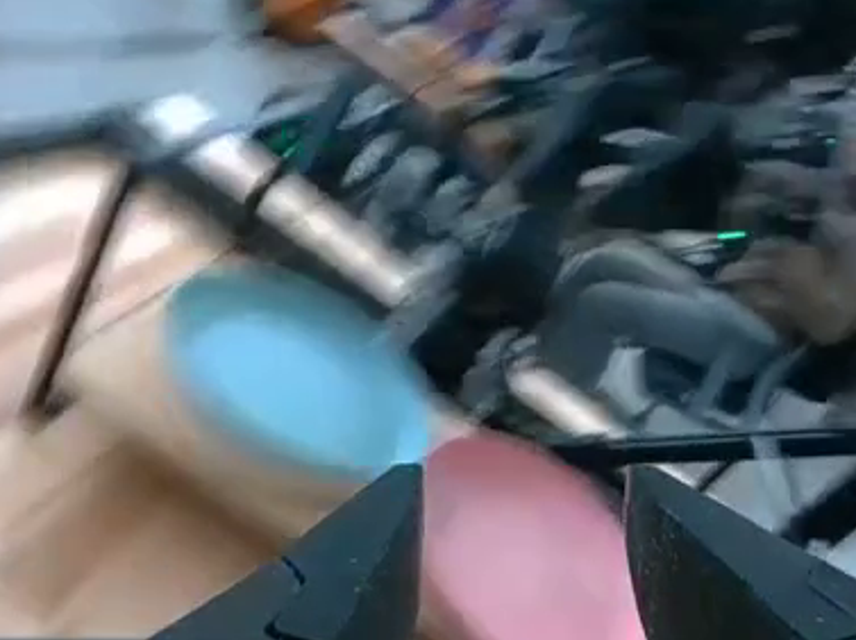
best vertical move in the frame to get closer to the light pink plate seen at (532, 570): down
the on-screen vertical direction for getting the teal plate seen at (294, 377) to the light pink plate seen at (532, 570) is down
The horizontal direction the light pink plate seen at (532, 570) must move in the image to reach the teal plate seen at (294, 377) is left.
